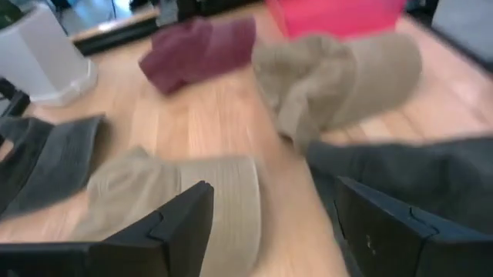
Would it be wrong to say the grey hat seen at 45,164 is in the right half of the picture? Yes
After swapping the positions of the grey hat seen at 45,164 and the maroon hat seen at 201,48 in an editor, which side of the grey hat seen at 45,164 is the maroon hat seen at 201,48 on, right or left? Left
To come at the maroon hat seen at 201,48 from its side facing the gripper, should you approach it from its left or right, in the camera's view? Right
